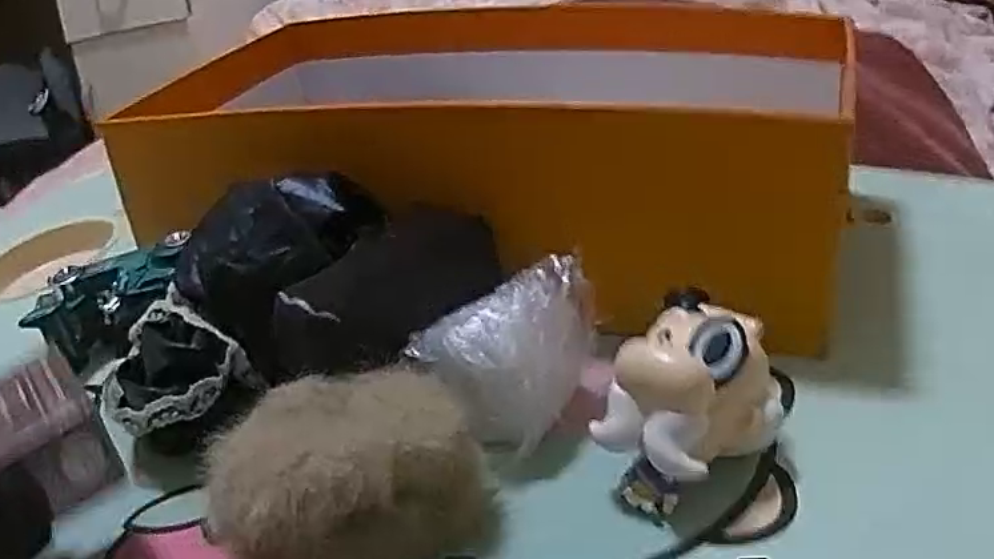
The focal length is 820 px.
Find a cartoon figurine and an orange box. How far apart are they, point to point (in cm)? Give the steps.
Cartoon figurine: pixel (696, 393), depth ≈ 15.1 cm
Orange box: pixel (666, 141), depth ≈ 18.2 cm
Gap in the image plane ≈ 5.7 cm
Depth gap = 18.2 − 15.1 = 3.1 cm
Straight-line distance = √(gap in the image plane² + depth gap²) = √(5.7² + 3.1²) = 6.5 cm
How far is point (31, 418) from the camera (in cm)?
11.5
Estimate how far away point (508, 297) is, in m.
0.177
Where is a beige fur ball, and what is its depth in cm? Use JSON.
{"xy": [348, 483], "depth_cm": 13.7}
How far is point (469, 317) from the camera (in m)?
0.173
